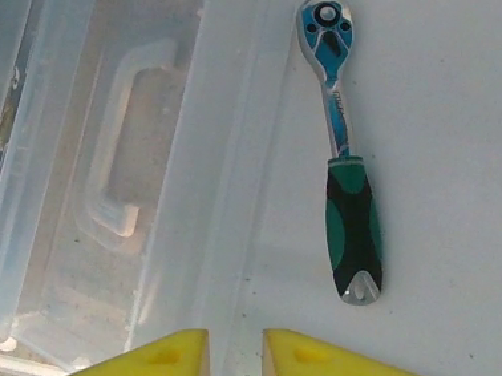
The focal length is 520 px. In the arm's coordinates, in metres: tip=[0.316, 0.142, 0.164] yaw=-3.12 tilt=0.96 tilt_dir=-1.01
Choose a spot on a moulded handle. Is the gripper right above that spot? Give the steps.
Moulded handle: at (117, 150)
Spot straight below the gripper: (458, 341)
Offset right in the picture ≈ -0.208 m
Offset up in the picture ≈ 0.125 m
Picture right, in the arm's axes = (cos(yaw), sin(yaw)) = (cos(-3.12), sin(-3.12)) = (-1.000, -0.022)
Picture up, in the arm's axes = (-sin(yaw), cos(yaw)) = (0.022, -1.000)
Move = offset right × picture right + offset up × picture up = -0.208 × (-1.000, -0.022) + 0.125 × (0.022, -1.000) = (0.211, -0.120) m
New position = tip + move = (0.316, 0.142) + (0.211, -0.120) = (0.527, 0.022) m
Distance to move = √(0.211² + (-0.120)²) = 0.243 m
Lined up (within 0.02 m)? 0.243 ≥ 0.02, so no
